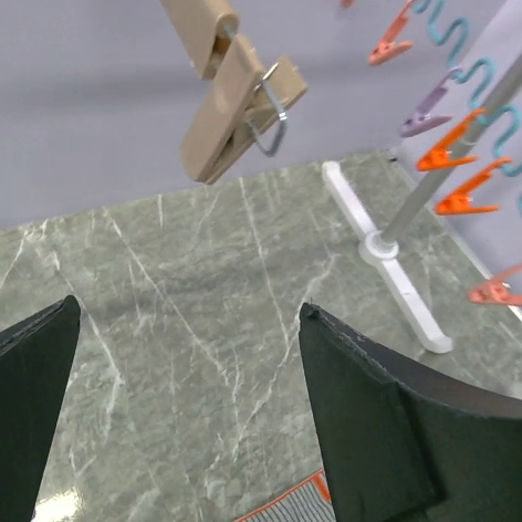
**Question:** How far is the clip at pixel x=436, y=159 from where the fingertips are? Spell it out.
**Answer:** Three hundred forty-three millimetres

